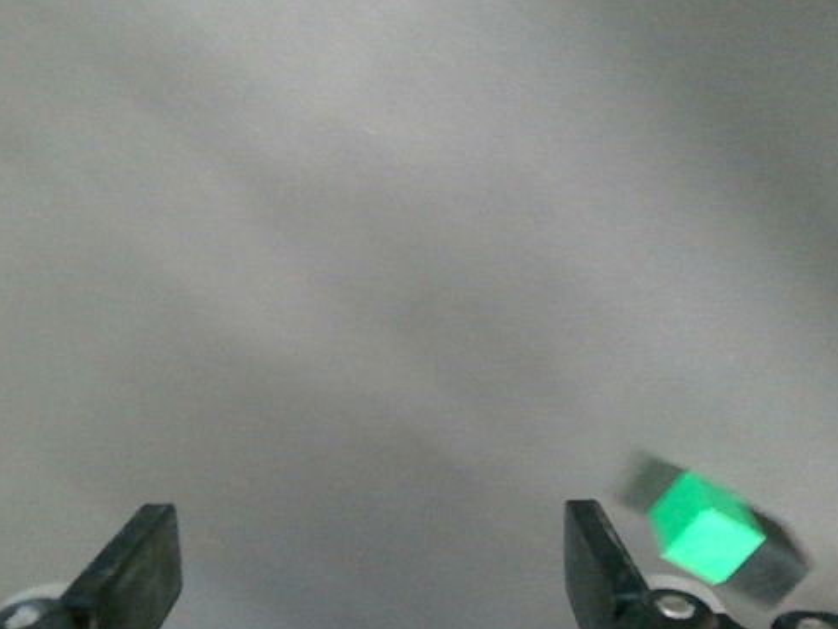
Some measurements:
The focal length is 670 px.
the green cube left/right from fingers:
Right 155 mm.
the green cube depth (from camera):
329 mm.
